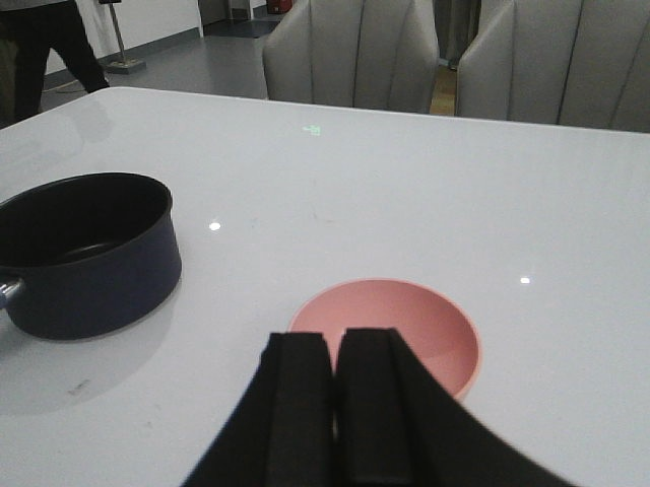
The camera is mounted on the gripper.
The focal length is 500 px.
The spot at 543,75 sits 118 centimeters from the camera.
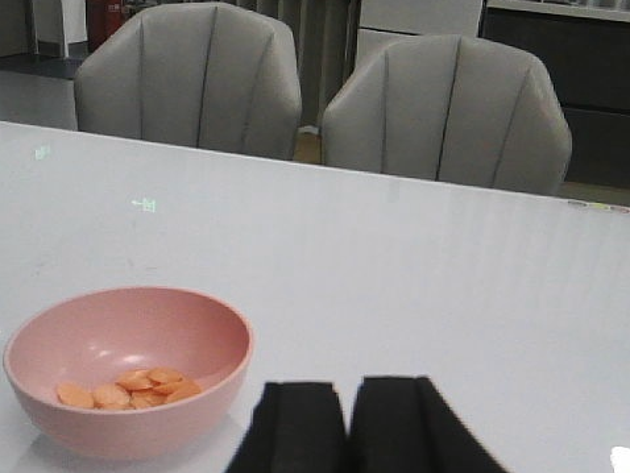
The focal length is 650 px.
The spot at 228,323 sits 41 centimeters from the camera.
